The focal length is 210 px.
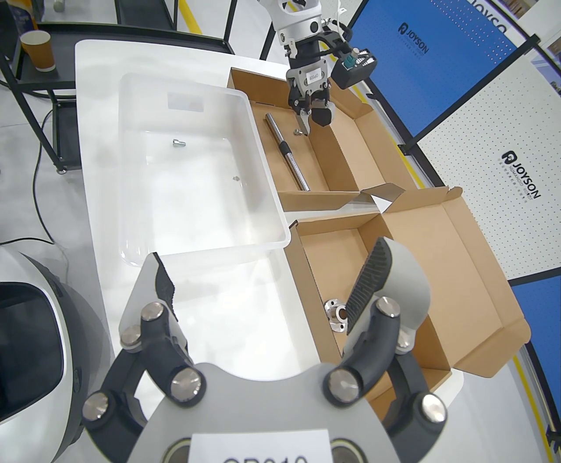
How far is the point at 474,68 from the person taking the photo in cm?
148.8

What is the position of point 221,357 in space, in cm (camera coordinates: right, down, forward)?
(-7.7, 18.2, 29.1)

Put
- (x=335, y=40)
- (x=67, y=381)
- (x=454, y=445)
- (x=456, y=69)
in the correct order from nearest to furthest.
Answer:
(x=335, y=40), (x=67, y=381), (x=454, y=445), (x=456, y=69)

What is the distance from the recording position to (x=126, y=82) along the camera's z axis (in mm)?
303

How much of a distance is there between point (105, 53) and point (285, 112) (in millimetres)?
432

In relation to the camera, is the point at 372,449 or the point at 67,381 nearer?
the point at 372,449

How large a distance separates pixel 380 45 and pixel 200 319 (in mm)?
2947

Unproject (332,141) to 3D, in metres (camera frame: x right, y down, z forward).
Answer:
(0.133, -0.203, 0.491)

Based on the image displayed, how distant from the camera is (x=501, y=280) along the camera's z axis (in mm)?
436

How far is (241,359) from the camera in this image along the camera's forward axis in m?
0.300

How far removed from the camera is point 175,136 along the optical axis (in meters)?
0.391

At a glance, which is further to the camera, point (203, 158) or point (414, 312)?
point (203, 158)

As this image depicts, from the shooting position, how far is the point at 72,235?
0.792m

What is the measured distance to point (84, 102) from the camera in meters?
0.356

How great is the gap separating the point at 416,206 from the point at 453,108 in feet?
6.486

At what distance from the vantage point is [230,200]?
0.382 m

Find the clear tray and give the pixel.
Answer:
[198, 197]

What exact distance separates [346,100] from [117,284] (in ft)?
2.268
